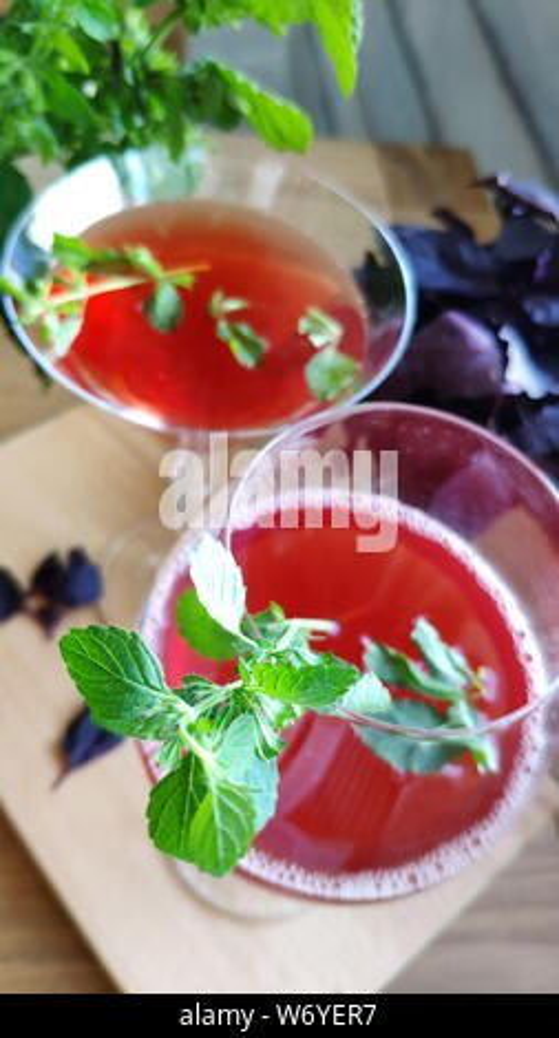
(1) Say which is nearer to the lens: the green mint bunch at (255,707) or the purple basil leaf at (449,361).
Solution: The green mint bunch
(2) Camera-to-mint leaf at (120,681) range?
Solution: 341 millimeters
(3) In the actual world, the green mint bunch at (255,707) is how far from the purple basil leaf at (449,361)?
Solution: 180 millimeters
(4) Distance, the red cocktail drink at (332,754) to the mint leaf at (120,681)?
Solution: 92 millimeters
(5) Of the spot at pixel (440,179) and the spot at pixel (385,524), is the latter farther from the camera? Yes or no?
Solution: No
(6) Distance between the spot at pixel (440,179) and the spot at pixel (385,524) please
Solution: 243 millimeters
